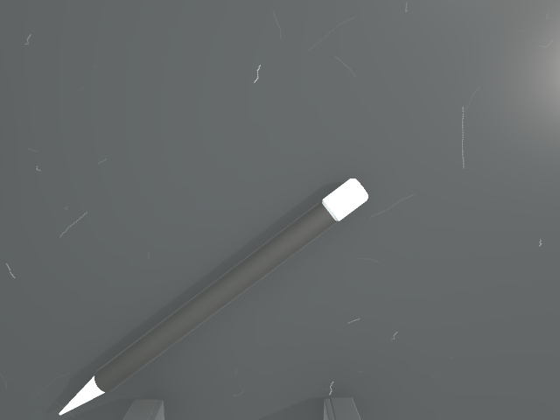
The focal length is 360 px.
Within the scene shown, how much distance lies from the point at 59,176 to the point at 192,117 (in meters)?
0.053

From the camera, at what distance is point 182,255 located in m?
0.133

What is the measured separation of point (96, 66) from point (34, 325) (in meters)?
0.099

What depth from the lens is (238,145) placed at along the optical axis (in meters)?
0.128

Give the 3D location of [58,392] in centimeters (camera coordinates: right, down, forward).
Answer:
(-8.7, 7.1, 14.1)

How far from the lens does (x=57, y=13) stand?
0.399 feet

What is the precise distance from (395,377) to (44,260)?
14.0cm

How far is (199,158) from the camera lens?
0.128 meters

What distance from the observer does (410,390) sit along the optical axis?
0.461 ft

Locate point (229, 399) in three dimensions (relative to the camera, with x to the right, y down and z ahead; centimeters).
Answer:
(-2.0, 7.4, 14.1)

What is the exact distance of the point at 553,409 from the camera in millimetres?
141

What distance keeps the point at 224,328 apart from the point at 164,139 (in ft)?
0.241

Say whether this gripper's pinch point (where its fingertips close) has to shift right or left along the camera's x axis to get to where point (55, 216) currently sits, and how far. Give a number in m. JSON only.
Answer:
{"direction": "left", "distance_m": 0.068}

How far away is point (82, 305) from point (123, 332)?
0.018m

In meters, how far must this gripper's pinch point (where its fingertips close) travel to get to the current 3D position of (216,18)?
0.143

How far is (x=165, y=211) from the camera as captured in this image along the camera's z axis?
13.1 centimetres

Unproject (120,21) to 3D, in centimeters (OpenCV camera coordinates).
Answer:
(-5.4, -6.4, 12.2)

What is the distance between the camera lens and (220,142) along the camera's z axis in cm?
12.7

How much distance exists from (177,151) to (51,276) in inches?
2.64

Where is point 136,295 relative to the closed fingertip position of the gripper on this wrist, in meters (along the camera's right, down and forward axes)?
(-0.040, -0.045, -0.002)

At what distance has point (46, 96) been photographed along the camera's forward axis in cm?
12.5
